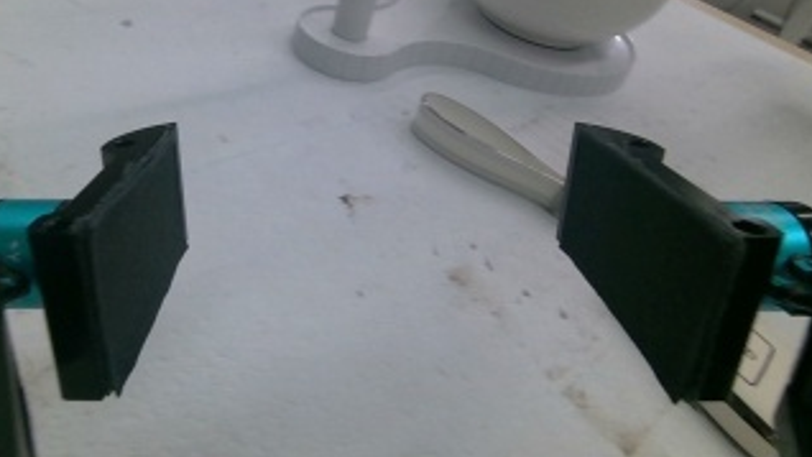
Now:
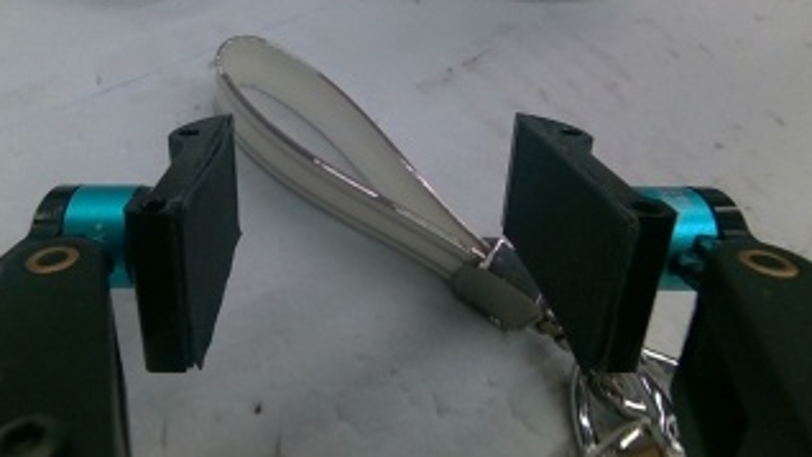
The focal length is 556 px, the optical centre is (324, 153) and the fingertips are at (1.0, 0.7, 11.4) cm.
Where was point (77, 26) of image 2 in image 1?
[331, 92]
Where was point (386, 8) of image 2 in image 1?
[482, 95]
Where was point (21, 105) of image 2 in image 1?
[308, 127]
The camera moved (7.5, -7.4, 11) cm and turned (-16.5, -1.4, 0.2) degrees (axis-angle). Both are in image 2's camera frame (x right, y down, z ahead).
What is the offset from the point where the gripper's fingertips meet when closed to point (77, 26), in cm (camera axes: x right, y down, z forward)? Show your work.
Match in image 1: (331, 92)
Lens distortion: small
Without the rotation = (331, 92) rotated by (16.5, 1.4, -0.2) degrees = (345, -80)
Shift in x = 345 - 77 = 268 px
Pixels from centre = 345 - 324 = 21 px
Depth = (focal length · move right - pixels from centre · move ahead) / shift = (556 · 7.5 - 21 · 11) / 268 = (4170 - 231) / 268 = 3939 / 268 = 14.7 cm
Right of the camera = (x - centre x) · depth / focal length = (77 - 324) · 14.7 / 556 = -6.5 cm
Down from the camera = (y - centre y) · depth / focal length = (26 - 153) · 14.7 / 556 = -3.4 cm
Offset = (right, down, depth) - fingertips = (-6.5, -3.4, 14.7) - (1.0, 0.7, 11.4) = (-7.5, -4.1, 3.3) cm
Would the fingertips close on that exact spot? no
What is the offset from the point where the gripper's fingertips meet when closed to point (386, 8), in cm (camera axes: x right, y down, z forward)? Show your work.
Match in image 1: (482, 95)
Lens distortion: small
Without the rotation = (482, 95) rotated by (16.5, 1.4, -0.2) degrees = (509, -79)
Shift in x = 509 - 386 = 123 px
Pixels from centre = 509 - 324 = 185 px
Depth = (focal length · move right - pixels from centre · move ahead) / shift = (556 · 7.5 - 185 · 11) / 123 = (4170 - 2035) / 123 = 2135 / 123 = 17.4 cm
Right of the camera = (x - centre x) · depth / focal length = (386 - 324) · 17.4 / 556 = 1.9 cm
Down from the camera = (y - centre y) · depth / focal length = (8 - 153) · 17.4 / 556 = -4.5 cm
Offset = (right, down, depth) - fingertips = (1.9, -4.5, 17.4) - (1.0, 0.7, 11.4) = (0.9, -5.2, 6.0) cm
Would the fingertips close on that exact spot? no
